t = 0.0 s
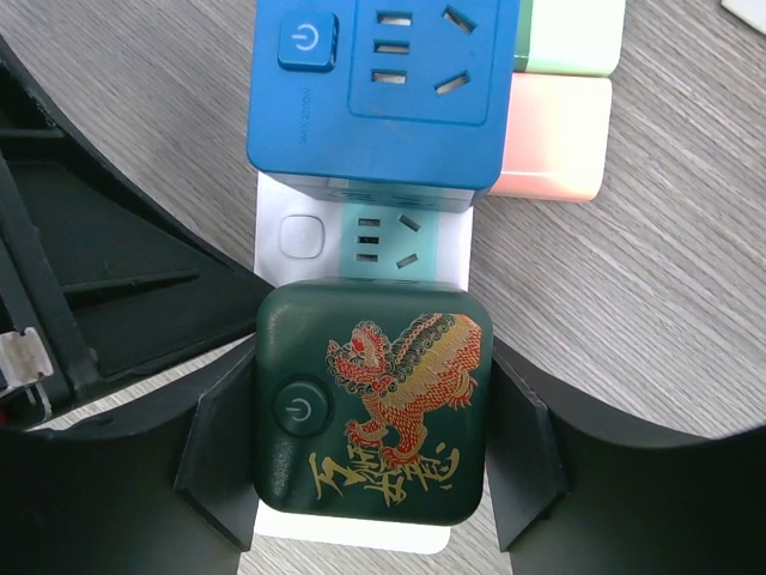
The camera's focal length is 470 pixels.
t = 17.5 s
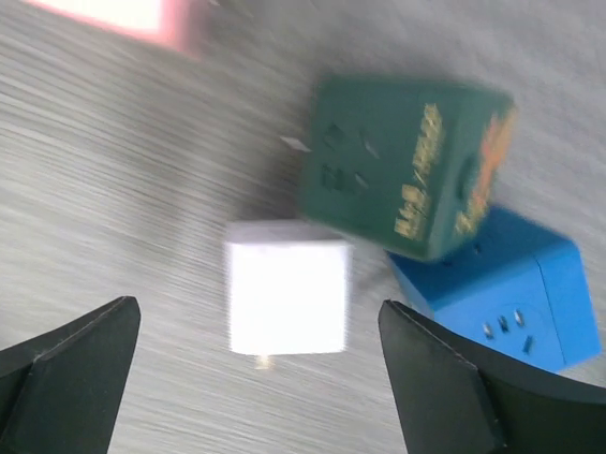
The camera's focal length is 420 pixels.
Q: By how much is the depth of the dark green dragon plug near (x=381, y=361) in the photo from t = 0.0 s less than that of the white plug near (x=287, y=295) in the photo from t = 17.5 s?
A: 8.6 centimeters.
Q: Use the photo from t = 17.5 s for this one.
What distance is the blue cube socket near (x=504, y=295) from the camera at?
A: 15.8 centimeters.
